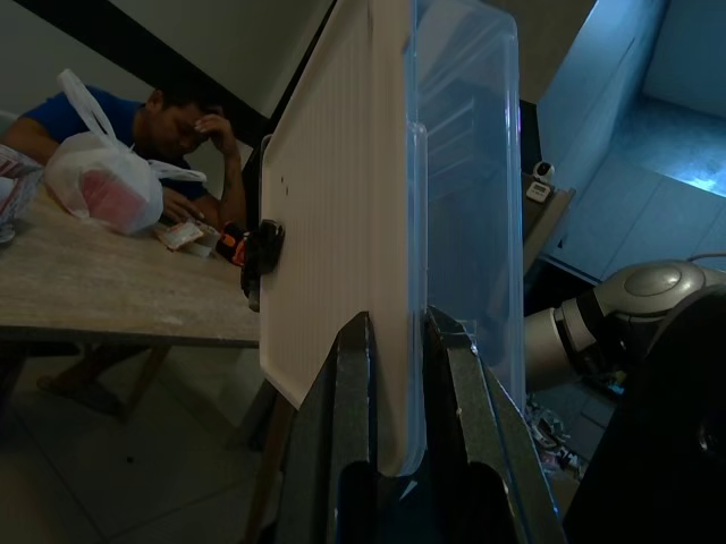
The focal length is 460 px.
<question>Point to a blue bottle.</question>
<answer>I can't see the blue bottle here.</answer>
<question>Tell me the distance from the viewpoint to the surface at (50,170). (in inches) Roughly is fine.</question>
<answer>32in.</answer>
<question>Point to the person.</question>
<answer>(170,115)</answer>
